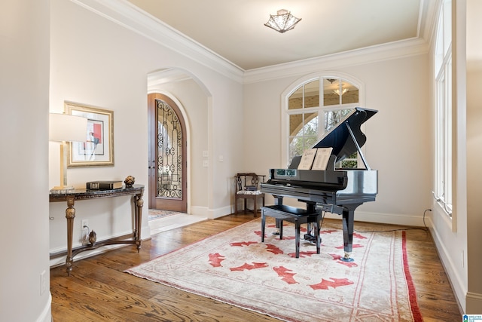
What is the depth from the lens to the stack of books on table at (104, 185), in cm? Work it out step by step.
Edges: (85, 185), (122, 185)
True size across the view: about 38.6 cm
Apparent size = 122 - 85 = 37 px
Focal length: about 280 px
Distance from the camera = focal length * true size / apparent size = 280 * 38.6 / 37 = 292.1 cm
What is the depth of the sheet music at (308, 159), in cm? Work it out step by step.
Edges: (311, 148), (303, 170)
True size across the view: about 27.9 cm
Apparent size = sqrt((311 - 303)^2 + (170 - 148)^2) = 23 px
Distance from the camera = focal length * true size / apparent size = 280 * 27.9 / 23 = 339.7 cm
